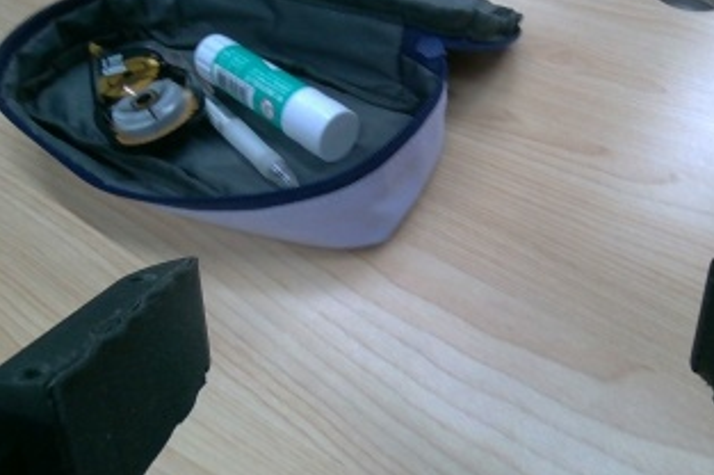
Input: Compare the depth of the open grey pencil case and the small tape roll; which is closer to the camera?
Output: The open grey pencil case.
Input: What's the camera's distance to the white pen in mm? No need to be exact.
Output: 227 millimetres.
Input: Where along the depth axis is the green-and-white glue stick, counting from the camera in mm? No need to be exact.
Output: 228 millimetres.
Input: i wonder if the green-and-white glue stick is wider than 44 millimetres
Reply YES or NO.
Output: NO.
